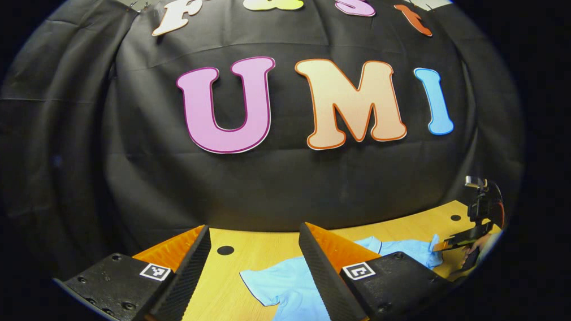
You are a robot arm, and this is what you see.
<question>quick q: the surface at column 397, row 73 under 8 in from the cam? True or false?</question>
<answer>False</answer>
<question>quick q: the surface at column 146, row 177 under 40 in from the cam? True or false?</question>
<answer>True</answer>
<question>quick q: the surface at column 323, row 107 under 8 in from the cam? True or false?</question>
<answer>False</answer>
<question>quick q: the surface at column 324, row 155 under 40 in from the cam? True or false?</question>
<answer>True</answer>
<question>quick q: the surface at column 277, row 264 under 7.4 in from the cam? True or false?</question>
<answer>False</answer>
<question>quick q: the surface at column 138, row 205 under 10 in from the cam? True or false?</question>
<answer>False</answer>
